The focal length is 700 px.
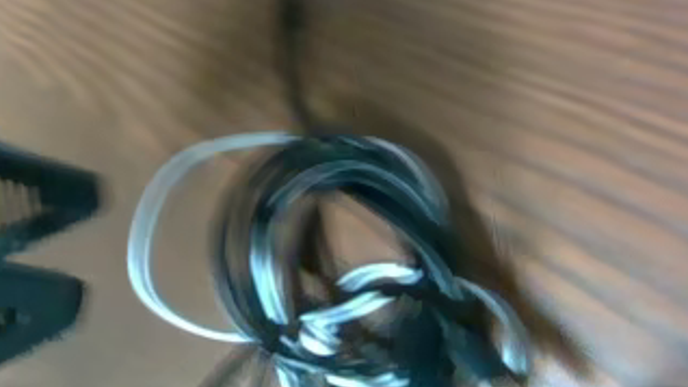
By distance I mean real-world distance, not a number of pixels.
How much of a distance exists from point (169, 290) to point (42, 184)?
121 millimetres

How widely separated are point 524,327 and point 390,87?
110 millimetres

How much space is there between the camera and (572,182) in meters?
0.257

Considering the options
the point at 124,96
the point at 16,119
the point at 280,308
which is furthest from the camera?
the point at 16,119

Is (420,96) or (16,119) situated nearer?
(420,96)

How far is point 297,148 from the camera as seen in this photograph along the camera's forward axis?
30.4cm

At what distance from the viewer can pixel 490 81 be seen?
27.8cm

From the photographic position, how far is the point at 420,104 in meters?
0.293

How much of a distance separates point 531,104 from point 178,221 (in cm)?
18.6

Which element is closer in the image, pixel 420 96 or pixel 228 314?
pixel 420 96

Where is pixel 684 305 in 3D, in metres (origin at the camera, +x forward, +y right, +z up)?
(0.233, 0.101, -0.034)

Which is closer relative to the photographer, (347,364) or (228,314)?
(347,364)

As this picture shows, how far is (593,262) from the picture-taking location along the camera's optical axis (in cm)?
24.9

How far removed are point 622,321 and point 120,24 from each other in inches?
12.46

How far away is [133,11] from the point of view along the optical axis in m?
0.409

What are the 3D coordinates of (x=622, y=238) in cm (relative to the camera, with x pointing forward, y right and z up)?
(24.6, 8.7, -1.5)

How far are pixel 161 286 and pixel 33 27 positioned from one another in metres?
0.237

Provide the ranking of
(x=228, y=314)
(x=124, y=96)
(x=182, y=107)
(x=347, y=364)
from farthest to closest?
1. (x=124, y=96)
2. (x=182, y=107)
3. (x=228, y=314)
4. (x=347, y=364)

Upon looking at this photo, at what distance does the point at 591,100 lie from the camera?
0.257 m

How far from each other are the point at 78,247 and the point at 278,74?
176mm

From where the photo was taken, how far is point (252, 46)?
13.78 inches

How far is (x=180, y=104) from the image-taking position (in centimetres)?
37.4

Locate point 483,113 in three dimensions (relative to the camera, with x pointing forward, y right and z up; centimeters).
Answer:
(27.7, 5.0, 2.9)
